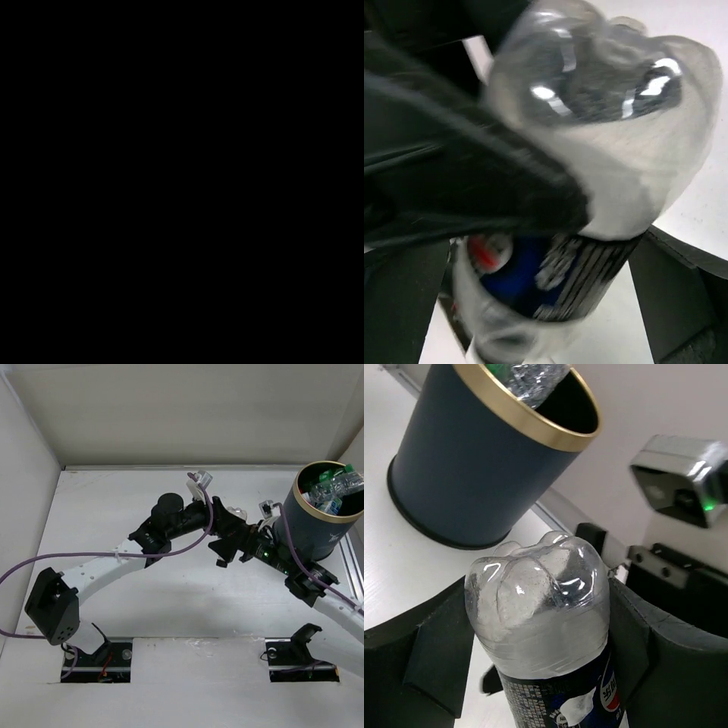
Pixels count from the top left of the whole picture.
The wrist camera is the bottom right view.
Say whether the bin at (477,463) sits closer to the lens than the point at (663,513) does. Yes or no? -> no
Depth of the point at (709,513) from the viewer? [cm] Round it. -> 15 centimetres
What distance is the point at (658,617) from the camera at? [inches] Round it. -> 4 inches
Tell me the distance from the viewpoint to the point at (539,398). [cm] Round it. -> 38 centimetres
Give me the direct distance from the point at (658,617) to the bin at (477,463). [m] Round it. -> 0.32 metres
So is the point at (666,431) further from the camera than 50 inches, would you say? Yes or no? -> no
